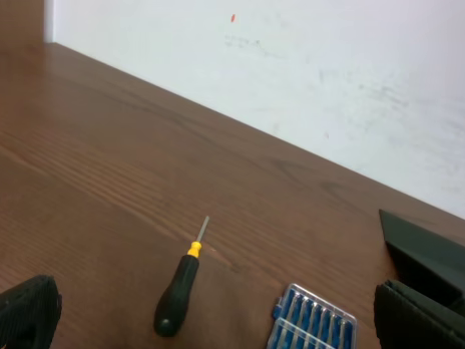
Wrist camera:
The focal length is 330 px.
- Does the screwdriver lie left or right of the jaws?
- left
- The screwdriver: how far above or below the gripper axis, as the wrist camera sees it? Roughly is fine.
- 13 centimeters down
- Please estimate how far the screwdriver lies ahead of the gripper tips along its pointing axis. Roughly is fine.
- about 12 centimeters
